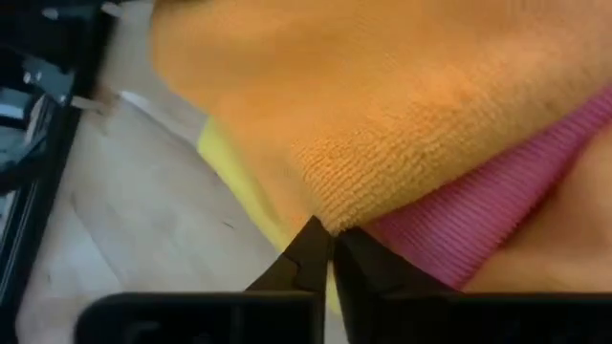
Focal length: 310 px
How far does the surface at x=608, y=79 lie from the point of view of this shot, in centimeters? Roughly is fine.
Roughly 9 cm.
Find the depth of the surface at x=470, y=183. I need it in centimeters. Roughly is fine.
10 cm.
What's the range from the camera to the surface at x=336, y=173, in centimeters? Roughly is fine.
Looks like 11 cm.
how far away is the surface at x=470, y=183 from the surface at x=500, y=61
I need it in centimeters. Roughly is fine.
Estimated: 4 cm.
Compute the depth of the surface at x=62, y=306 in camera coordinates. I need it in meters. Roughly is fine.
0.33 m or so.
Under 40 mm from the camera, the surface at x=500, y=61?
nope
